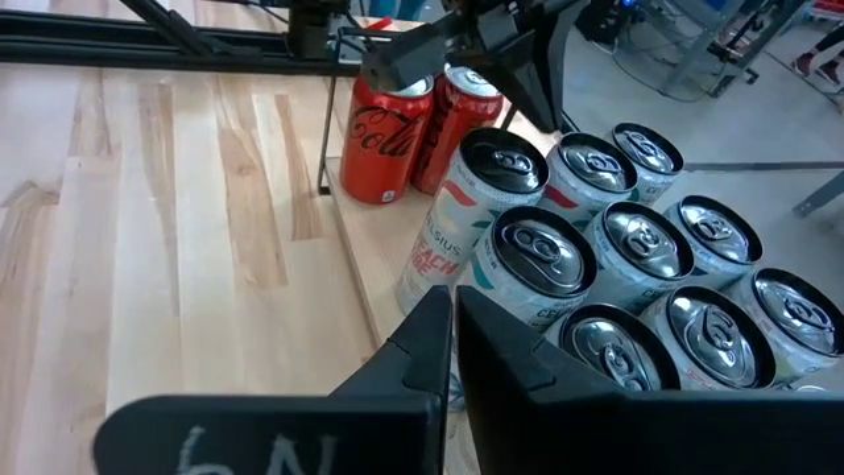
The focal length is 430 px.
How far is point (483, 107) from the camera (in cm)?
35.1
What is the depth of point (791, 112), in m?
3.43
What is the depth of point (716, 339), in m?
0.20
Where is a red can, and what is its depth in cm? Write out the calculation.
Position in the image: (388, 116)
Edge pixels: (347, 131), (421, 143)
Apparent span = √((421 − 347)² + (143 − 131)²) = 75 px
Actual span ≈ 6.1 cm
Depth = focal length × actual span ÷ apparent span = 430 × 6.1 ÷ 75 = 35.0 cm
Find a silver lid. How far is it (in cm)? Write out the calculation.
Position in the image: (642, 242)
Edge pixels: (614, 213), (677, 275)
Apparent span = √((677 − 614)² + (275 − 213)²) = 88 px
Actual span ≈ 4.5 cm
Depth = focal length × actual span ÷ apparent span = 430 × 4.5 ÷ 88 = 22.0 cm
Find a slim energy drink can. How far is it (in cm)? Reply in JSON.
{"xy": [798, 317], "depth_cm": 22.4}
